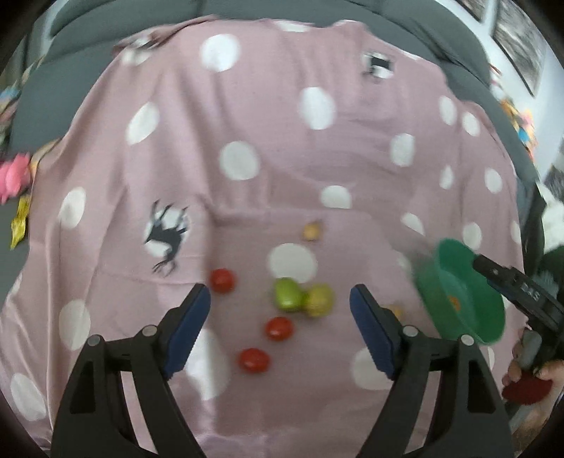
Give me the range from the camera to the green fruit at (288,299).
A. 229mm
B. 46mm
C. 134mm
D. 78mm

A. 229mm

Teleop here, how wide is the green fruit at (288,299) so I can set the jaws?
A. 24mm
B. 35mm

B. 35mm

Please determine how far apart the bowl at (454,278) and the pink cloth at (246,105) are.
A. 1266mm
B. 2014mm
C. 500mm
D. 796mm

C. 500mm

